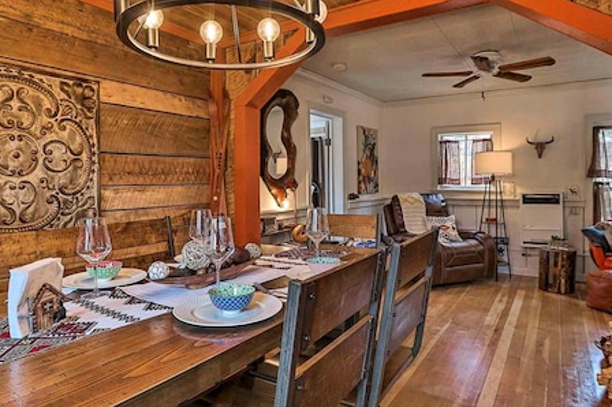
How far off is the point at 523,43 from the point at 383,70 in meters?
1.31

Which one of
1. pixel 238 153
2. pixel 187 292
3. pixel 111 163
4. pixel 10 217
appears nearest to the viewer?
pixel 187 292

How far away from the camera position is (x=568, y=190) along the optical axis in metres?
4.84

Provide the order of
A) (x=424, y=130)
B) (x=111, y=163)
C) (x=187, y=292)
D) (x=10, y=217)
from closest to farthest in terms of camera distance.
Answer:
(x=187, y=292) < (x=10, y=217) < (x=111, y=163) < (x=424, y=130)

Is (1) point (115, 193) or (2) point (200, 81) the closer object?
(1) point (115, 193)

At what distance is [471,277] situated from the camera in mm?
4610

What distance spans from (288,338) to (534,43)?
354 cm

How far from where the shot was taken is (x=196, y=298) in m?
1.34

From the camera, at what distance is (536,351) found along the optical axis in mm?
2867

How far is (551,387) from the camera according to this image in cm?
239

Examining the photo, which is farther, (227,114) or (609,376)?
(227,114)

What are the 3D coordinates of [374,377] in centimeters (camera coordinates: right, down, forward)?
(21, 53, 128)

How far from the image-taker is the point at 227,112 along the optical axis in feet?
9.96

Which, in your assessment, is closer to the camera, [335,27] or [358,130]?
[335,27]

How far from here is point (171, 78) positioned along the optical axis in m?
2.84

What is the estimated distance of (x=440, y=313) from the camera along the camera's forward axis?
3.67 m

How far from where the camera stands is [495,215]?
5291 mm

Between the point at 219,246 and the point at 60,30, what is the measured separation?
1.77 metres

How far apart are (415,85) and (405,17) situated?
2.59 meters

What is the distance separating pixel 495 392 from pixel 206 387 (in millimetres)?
2004

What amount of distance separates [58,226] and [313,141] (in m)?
3.34

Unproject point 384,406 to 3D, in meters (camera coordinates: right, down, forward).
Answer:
(0.42, 1.08, 2.23)

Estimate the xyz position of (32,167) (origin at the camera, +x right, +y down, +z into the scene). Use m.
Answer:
(-1.42, -0.19, 2.14)
